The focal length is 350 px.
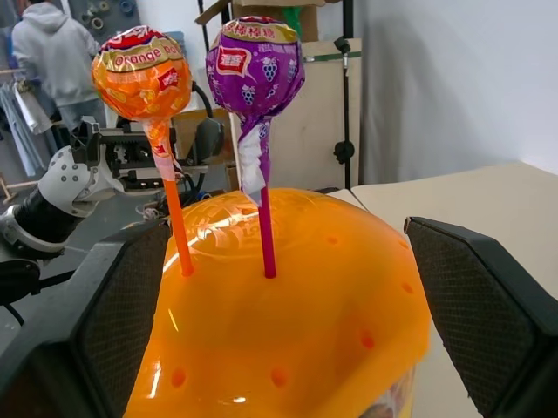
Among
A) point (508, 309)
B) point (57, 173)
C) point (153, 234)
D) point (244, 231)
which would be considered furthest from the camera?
point (57, 173)

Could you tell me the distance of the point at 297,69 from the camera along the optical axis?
121 millimetres

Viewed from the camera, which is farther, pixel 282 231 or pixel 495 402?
pixel 282 231

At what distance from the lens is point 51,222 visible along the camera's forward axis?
329 mm

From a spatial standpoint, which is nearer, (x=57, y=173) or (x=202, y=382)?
(x=202, y=382)

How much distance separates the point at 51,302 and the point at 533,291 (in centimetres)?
8.9

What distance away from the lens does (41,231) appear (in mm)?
330

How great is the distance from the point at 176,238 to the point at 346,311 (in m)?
0.076

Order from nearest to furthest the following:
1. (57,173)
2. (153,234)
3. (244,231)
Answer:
(153,234) < (244,231) < (57,173)

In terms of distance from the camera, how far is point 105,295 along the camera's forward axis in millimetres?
63

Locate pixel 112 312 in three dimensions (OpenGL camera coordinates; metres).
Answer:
(-0.031, -0.020, -0.066)

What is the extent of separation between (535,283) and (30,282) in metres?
0.403

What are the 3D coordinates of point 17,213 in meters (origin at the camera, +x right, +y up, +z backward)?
(-0.245, -0.005, -0.324)

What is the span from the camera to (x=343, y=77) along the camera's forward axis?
102.4 centimetres

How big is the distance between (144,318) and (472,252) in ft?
0.251

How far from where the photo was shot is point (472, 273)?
0.071 metres

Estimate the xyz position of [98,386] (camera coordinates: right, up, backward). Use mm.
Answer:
(-32, -32, -61)

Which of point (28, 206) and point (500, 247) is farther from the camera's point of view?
point (28, 206)

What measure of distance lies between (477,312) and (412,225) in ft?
0.132

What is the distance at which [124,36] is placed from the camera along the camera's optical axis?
5.16 inches

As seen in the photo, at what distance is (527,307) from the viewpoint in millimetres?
61

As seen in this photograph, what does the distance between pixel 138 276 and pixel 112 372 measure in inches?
0.82

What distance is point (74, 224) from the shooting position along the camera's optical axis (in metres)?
0.345
